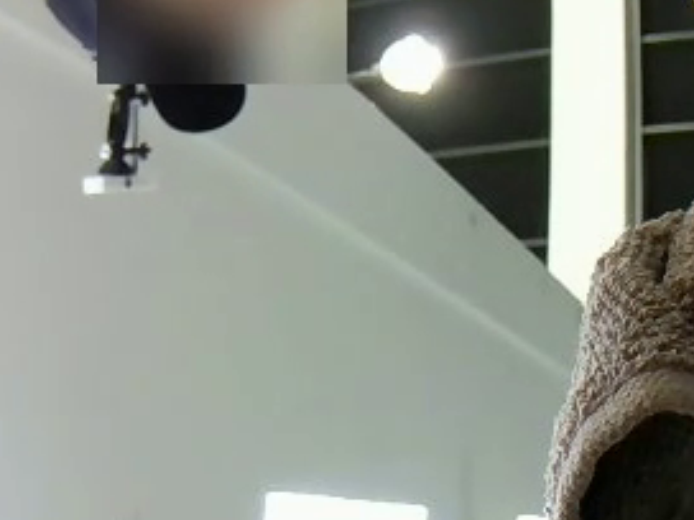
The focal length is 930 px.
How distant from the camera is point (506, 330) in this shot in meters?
4.394

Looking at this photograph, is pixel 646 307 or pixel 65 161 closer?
pixel 646 307

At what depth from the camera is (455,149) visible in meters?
6.823

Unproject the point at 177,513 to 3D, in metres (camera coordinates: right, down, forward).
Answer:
(-0.439, 0.634, 2.281)

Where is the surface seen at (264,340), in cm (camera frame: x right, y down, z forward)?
(-24.2, 22.9, 269.2)

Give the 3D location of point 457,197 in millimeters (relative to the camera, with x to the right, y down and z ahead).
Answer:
(474, -276, 4007)

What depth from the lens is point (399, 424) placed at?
3.366m

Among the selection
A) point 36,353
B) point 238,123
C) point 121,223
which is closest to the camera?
point 36,353

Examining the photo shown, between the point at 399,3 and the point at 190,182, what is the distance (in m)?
5.473

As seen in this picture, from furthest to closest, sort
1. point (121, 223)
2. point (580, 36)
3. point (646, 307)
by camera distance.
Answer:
point (580, 36) → point (121, 223) → point (646, 307)

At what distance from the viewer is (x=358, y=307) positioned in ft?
10.445

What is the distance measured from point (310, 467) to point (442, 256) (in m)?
1.317

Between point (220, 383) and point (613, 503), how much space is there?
2.429 m

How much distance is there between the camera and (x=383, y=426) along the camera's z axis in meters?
3.263

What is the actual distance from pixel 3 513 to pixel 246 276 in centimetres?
105.4

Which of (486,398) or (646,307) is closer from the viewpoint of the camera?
(646,307)

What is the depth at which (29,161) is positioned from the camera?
6.463 ft

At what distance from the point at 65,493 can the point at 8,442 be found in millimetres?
196

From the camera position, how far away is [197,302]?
8.017ft

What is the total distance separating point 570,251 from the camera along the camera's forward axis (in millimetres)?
6193

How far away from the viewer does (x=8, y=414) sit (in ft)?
6.094

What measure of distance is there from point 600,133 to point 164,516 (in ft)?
16.161
